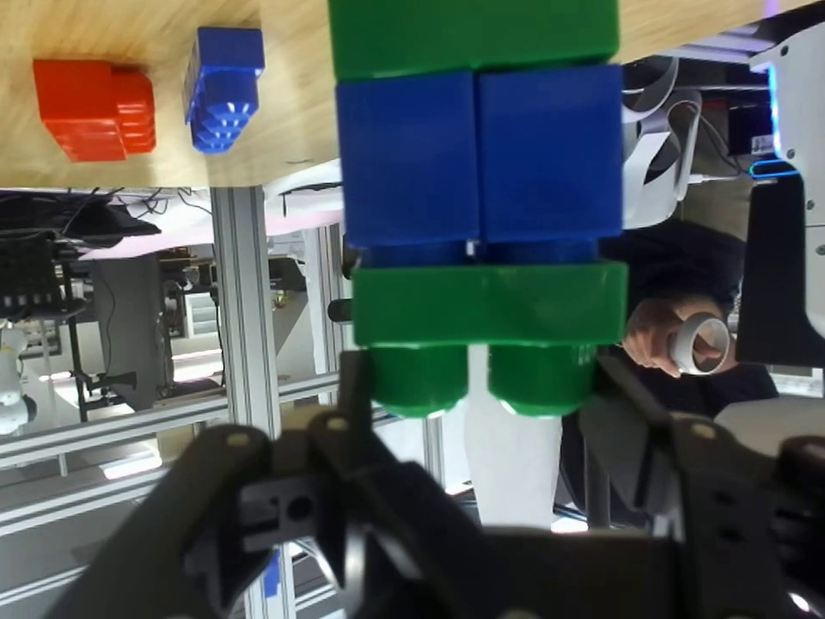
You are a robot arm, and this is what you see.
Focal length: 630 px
Is the breadth of the large blue block seen at column 549, row 110 smaller than 70 mm? Return a boolean.
true

Which is at less depth: the blue studded plastic brick seen at column 229, row 52 or the green block seen at column 396, row 37?
green block

What's the depth of the large blue block seen at column 549, row 110 in this frame? Answer in mm. Digits only.
139

